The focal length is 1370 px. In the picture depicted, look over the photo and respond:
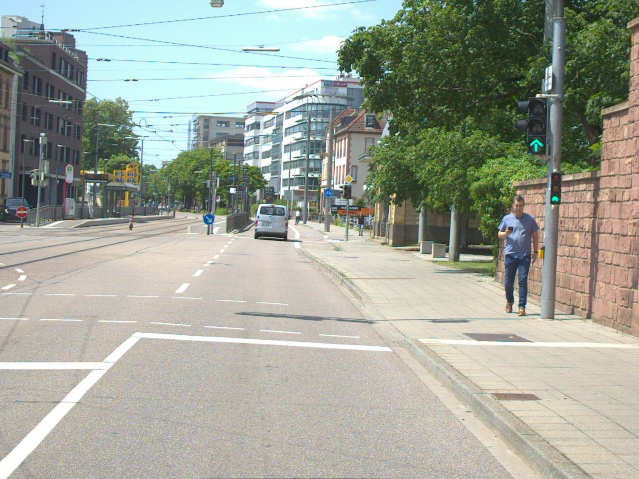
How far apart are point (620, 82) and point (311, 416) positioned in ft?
61.3

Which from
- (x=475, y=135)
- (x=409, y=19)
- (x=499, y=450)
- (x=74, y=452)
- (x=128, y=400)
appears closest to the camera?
(x=74, y=452)

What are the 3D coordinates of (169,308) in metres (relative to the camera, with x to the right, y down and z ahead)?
(-2.06, 0.94, 18.71)

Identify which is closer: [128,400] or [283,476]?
[283,476]

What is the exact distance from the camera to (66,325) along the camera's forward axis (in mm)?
15859

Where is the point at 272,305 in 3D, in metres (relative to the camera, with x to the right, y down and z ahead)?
(-0.70, 0.98, 20.63)

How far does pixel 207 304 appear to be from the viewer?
19767 mm

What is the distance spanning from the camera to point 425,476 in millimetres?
7811

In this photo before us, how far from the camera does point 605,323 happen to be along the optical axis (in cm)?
1866

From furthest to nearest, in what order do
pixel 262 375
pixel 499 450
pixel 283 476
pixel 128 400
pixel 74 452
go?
pixel 262 375 → pixel 128 400 → pixel 499 450 → pixel 74 452 → pixel 283 476

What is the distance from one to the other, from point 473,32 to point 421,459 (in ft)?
69.4

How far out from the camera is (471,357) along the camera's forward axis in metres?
13.5

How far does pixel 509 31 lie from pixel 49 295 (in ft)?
42.1

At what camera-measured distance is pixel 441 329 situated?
17.6 meters

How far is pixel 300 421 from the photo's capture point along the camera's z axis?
31.2 ft

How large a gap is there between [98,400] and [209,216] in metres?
63.8

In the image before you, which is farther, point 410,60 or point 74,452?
point 410,60

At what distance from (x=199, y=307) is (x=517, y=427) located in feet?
34.5

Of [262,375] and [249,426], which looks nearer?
[249,426]

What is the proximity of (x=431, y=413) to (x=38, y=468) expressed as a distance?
3.54 metres

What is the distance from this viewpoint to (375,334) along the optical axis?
1688 centimetres

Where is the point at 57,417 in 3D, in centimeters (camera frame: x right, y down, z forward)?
(-179, 121, 929)

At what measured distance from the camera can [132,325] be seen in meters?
16.0
